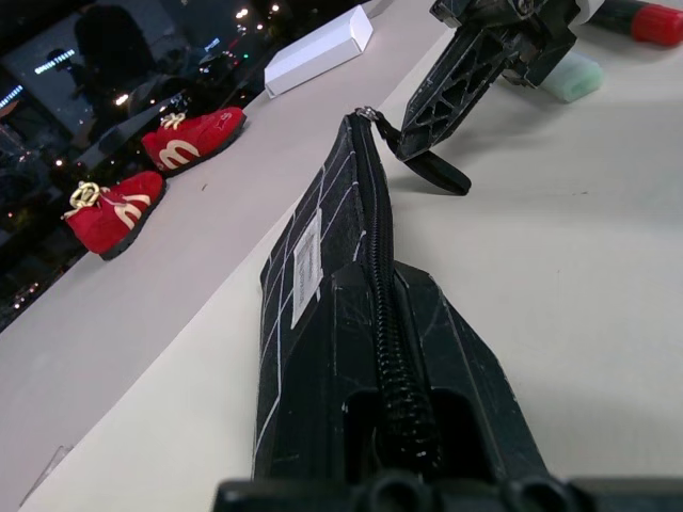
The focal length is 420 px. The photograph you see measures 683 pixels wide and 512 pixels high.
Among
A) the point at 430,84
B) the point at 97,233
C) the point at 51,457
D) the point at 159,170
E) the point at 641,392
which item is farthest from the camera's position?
the point at 159,170

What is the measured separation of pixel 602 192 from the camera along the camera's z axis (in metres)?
0.19

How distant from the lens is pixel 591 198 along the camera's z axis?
7.42 inches

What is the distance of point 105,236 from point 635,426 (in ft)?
1.83

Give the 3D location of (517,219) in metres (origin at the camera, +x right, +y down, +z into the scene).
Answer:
(0.086, -0.017, 0.204)

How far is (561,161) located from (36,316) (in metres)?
0.62

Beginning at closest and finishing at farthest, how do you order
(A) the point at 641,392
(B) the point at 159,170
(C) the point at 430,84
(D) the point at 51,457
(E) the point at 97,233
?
(A) the point at 641,392 → (C) the point at 430,84 → (D) the point at 51,457 → (E) the point at 97,233 → (B) the point at 159,170

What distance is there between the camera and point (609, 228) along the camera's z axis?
0.17m

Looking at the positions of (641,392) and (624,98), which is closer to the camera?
(641,392)

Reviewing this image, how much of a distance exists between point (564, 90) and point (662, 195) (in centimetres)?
10.6

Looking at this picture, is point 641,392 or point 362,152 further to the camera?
point 362,152

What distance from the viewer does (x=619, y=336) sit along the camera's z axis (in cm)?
14.0

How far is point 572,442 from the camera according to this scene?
127 mm

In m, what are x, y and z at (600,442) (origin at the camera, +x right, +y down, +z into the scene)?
(0.078, 0.056, 0.123)

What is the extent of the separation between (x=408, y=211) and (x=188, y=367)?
0.555 ft

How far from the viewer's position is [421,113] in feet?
0.72

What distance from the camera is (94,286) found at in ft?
1.64

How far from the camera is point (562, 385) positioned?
0.14 m

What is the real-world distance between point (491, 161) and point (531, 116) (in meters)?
0.04

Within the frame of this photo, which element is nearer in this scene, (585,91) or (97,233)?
(585,91)

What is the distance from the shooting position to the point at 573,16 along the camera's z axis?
0.21 metres

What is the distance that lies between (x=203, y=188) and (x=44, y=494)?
1.204 ft

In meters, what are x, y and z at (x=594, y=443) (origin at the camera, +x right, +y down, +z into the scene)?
(0.076, 0.057, 0.124)
